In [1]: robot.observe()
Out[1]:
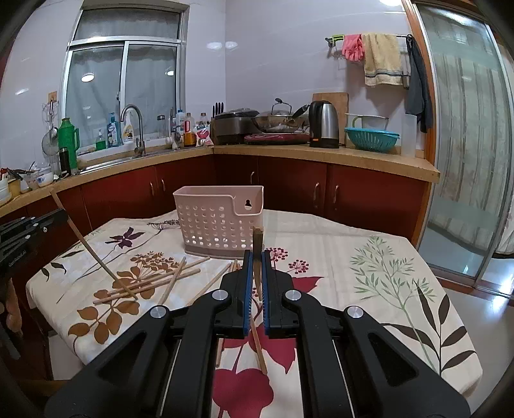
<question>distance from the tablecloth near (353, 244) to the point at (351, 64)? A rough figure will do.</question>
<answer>Somewhere around 1.14 metres.</answer>
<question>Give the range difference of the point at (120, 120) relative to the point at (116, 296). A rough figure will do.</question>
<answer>By about 0.87 metres.</answer>
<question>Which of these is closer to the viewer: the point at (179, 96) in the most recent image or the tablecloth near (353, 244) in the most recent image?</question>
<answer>The closer one is the tablecloth near (353, 244) in the most recent image.</answer>
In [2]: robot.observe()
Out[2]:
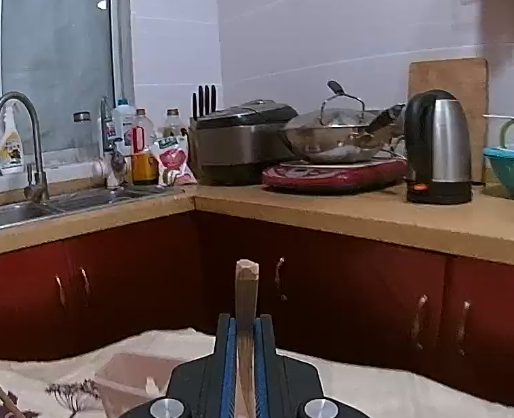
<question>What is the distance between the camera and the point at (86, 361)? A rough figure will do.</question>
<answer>Looks like 0.69 metres.</answer>
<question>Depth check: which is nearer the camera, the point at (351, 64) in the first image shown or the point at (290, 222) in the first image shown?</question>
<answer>The point at (290, 222) in the first image shown is closest.</answer>
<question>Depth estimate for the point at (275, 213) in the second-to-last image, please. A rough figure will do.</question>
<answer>It's about 0.68 metres away.</answer>
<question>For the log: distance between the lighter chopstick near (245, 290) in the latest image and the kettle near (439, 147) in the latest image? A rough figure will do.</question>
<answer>Looks like 0.76 metres.</answer>
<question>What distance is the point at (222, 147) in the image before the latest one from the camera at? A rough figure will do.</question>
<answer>Maybe 1.08 metres.</answer>
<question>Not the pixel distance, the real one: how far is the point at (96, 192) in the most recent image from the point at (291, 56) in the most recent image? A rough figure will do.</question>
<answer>Roughly 0.87 metres in a straight line.</answer>
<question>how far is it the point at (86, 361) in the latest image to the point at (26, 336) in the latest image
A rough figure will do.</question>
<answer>About 0.27 metres apart.</answer>
